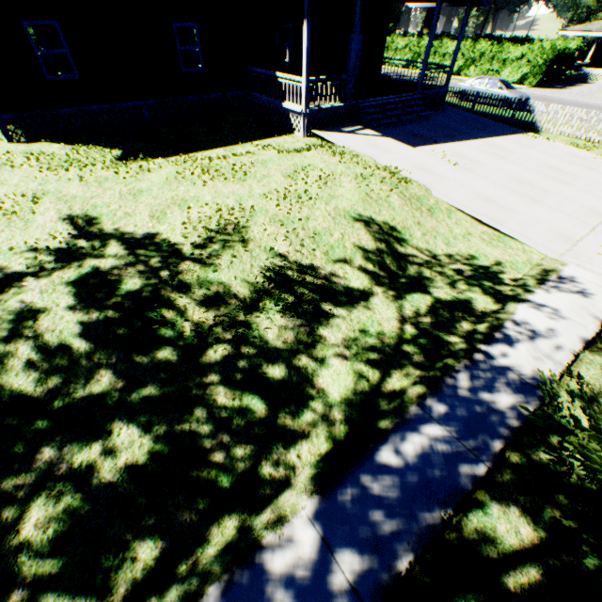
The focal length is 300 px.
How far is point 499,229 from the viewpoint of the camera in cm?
873

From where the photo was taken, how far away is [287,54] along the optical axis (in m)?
24.9

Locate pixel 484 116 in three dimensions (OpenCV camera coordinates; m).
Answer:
(11.58, -11.64, 18.95)

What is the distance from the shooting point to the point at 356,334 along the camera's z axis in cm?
571

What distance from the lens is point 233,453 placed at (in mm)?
4125

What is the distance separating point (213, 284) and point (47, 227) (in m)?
4.40

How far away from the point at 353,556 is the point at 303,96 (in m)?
14.0

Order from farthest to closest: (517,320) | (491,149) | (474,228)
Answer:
(491,149) > (474,228) > (517,320)

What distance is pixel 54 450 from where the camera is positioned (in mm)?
4004

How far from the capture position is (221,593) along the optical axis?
10.0 feet

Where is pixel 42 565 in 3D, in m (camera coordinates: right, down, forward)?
(-2.78, 2.85, 3.24)

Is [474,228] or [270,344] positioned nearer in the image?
[270,344]

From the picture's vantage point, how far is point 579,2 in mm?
69812

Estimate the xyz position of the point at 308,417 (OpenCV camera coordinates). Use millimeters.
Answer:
(120, 1746, 4523)

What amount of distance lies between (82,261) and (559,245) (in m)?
11.6

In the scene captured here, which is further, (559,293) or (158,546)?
(559,293)

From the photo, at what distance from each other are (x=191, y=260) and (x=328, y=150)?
24.2 ft

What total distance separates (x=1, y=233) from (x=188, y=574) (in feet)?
25.6

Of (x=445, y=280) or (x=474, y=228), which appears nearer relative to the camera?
(x=445, y=280)

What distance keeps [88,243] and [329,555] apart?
720 cm

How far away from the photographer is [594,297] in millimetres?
6496

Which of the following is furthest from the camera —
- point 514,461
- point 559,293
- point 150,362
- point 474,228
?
point 474,228

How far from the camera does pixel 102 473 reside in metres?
3.86
